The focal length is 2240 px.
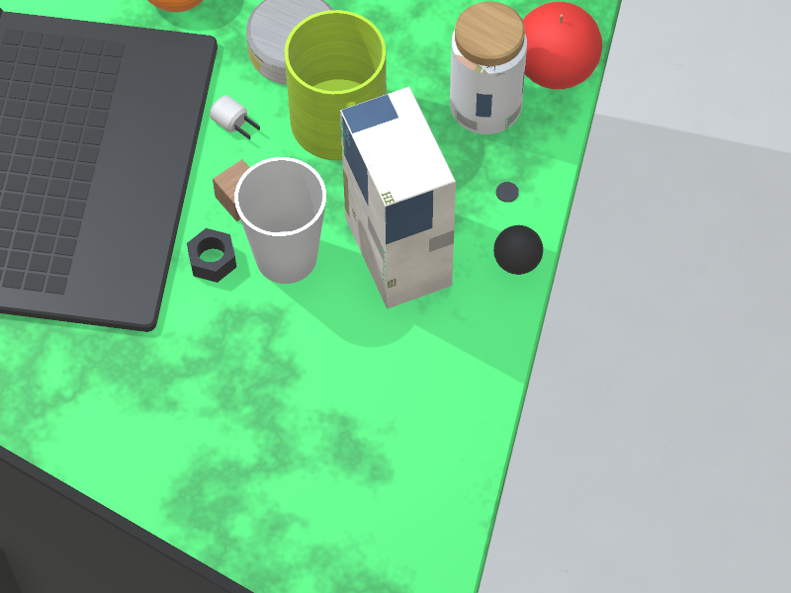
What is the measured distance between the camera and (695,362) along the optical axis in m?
2.603

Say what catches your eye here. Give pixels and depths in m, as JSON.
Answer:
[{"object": "ball", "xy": [518, 249], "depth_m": 1.908}, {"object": "jar", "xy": [487, 67], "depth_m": 1.917}]

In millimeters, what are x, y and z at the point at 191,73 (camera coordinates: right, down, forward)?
(-185, -202, 2029)

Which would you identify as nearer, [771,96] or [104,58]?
[104,58]

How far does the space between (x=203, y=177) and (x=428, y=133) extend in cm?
27.3

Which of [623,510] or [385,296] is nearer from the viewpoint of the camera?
[385,296]

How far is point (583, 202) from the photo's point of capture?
2706 millimetres

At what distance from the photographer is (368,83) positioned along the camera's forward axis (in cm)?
190.9

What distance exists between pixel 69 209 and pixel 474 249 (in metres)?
0.356

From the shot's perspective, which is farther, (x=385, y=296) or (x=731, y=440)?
(x=731, y=440)

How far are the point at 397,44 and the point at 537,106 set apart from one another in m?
0.143

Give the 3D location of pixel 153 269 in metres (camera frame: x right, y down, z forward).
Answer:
(-0.209, -0.023, 1.933)

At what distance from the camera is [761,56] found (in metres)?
2.805

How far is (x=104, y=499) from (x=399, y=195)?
354 mm

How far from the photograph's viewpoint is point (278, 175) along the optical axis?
1.894 m

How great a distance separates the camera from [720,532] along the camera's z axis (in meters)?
2.503

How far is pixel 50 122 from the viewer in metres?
2.005

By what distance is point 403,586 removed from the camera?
180.7cm
